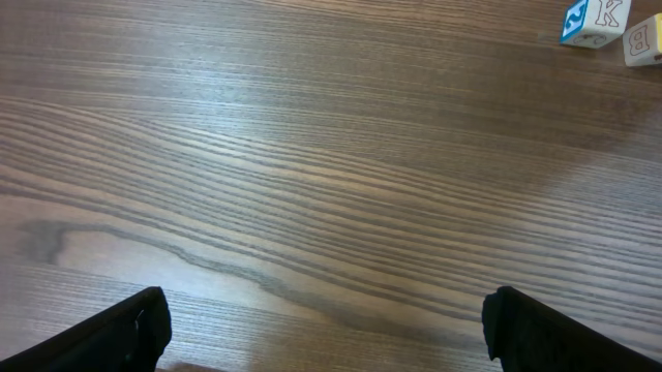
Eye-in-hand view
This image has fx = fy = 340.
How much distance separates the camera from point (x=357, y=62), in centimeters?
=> 29.3 centimeters
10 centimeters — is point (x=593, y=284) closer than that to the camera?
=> nope
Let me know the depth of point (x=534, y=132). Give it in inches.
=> 11.1 inches
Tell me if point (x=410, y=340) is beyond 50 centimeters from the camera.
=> nope
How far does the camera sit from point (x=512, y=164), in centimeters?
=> 28.4 centimeters
